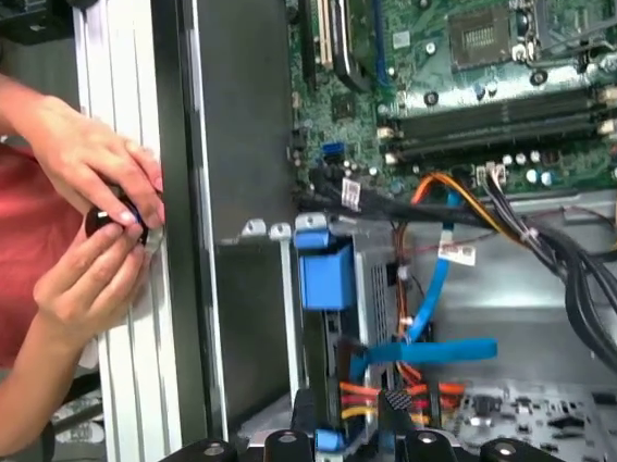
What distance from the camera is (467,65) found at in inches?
12.61

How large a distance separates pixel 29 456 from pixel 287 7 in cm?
74.4

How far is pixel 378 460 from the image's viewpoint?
0.22 meters

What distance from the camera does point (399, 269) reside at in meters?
0.28

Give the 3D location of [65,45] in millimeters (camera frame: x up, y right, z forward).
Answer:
(739, -964, 1750)

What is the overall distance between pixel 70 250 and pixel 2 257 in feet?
0.80

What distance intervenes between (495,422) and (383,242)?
141 millimetres

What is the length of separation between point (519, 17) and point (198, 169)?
251 millimetres

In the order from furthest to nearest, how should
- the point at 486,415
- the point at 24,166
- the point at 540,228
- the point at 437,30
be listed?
1. the point at 24,166
2. the point at 437,30
3. the point at 486,415
4. the point at 540,228

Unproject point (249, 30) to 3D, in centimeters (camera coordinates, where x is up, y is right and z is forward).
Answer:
(14.4, -4.2, 31.4)

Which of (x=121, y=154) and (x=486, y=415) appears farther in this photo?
(x=121, y=154)

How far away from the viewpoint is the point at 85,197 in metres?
0.43

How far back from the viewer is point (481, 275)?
0.33 metres

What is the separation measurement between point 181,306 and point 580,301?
0.21 meters

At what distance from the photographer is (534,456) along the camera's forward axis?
0.333 feet

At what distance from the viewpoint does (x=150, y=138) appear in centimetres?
48.2

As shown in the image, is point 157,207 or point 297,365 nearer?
point 297,365

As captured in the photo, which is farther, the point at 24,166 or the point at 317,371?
the point at 24,166

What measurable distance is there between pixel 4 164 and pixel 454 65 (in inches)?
25.34

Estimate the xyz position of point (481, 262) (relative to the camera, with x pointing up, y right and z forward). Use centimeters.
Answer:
(-2.5, 13.6, 33.4)

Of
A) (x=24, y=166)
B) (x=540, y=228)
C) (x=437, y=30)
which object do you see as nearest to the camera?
(x=540, y=228)

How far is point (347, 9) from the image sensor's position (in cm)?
28.9

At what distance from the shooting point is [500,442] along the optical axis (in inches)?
4.22
